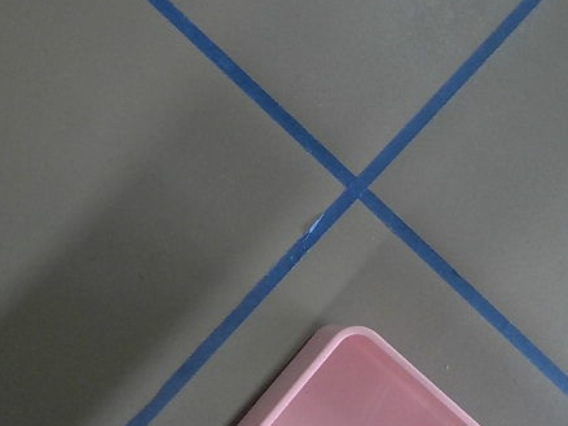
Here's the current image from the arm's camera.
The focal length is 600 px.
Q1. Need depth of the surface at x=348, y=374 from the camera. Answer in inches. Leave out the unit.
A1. 15.4

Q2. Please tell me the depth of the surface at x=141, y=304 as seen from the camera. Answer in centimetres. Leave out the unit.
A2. 38.9

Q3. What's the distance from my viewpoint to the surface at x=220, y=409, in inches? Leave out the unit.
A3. 15.2

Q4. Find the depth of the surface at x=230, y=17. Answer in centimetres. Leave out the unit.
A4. 40.4

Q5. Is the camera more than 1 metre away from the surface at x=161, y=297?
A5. No

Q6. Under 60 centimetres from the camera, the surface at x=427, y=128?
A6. Yes

